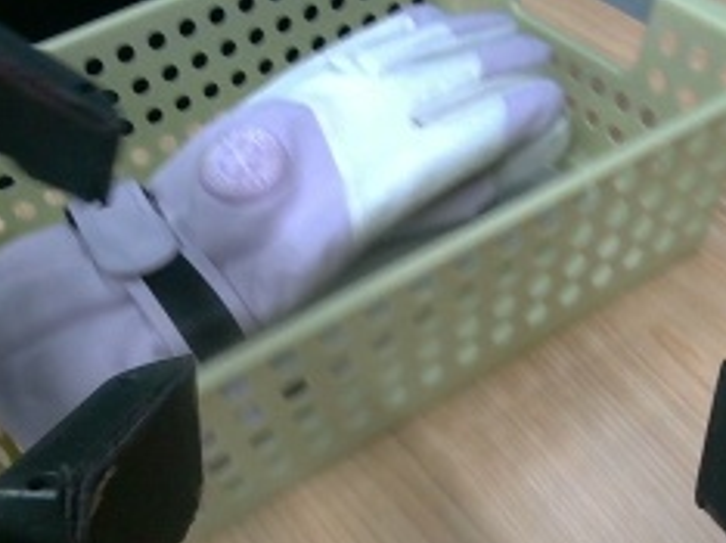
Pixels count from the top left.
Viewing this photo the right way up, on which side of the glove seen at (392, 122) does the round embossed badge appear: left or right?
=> Left
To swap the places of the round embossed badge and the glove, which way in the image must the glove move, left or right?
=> Left
